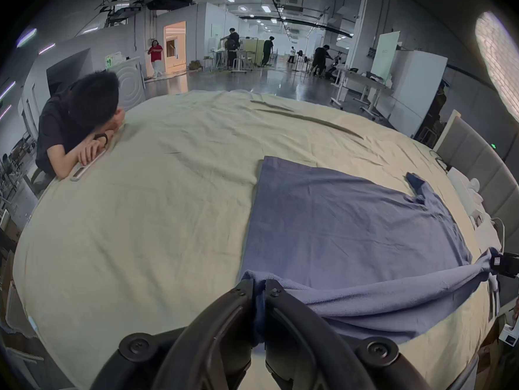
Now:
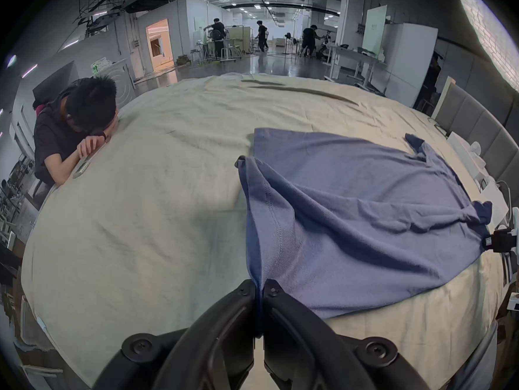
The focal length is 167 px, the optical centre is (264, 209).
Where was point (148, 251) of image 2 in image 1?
[147, 283]
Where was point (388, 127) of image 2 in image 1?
[390, 165]
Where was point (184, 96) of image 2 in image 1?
[192, 110]
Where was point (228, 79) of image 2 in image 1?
[238, 97]
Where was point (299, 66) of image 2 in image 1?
[307, 85]
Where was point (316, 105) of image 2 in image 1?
[322, 138]
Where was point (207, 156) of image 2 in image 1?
[210, 189]
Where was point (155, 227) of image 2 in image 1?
[155, 259]
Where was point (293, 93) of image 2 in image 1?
[300, 122]
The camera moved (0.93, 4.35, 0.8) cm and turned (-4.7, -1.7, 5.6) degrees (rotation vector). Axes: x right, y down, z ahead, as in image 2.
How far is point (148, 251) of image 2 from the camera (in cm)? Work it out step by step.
In image 1: (147, 283)
Lens distortion: too large to triangulate
Depth ≈ 17.6 cm
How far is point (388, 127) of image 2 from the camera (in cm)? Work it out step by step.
In image 1: (390, 165)
Lens distortion: too large to triangulate
Depth ≈ 39.0 cm
